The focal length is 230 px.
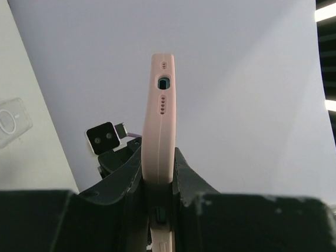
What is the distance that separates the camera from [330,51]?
2.175 meters

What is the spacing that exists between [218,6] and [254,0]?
0.399 feet

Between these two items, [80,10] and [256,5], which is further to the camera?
[256,5]

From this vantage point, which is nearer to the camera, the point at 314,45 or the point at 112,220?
the point at 112,220

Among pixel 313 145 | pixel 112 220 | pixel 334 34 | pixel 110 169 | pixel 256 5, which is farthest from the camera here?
pixel 334 34

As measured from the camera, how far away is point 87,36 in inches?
27.51

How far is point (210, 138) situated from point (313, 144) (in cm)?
39.7

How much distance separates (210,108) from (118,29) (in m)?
0.389

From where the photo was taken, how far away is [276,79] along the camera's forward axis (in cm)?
79.5

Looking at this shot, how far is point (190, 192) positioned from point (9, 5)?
2.734 feet

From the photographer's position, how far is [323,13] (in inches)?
82.26

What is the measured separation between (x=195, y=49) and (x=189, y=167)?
27.55 inches

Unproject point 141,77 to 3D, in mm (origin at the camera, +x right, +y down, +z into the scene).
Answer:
(-85, -155, 739)

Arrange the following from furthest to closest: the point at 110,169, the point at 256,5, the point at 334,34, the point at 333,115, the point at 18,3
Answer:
1. the point at 333,115
2. the point at 334,34
3. the point at 256,5
4. the point at 18,3
5. the point at 110,169

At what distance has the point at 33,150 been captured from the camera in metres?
0.548

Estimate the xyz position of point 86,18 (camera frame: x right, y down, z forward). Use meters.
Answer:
(-0.244, -0.321, 0.689)

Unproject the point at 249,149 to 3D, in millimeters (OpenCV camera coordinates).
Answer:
(295, 84, 832)

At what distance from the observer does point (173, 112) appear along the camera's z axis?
89mm

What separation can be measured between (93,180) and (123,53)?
17.06 inches

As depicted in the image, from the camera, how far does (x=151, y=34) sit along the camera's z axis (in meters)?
0.717

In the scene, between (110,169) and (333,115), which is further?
(333,115)

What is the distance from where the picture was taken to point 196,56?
75.0cm

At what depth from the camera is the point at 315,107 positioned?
0.832 meters
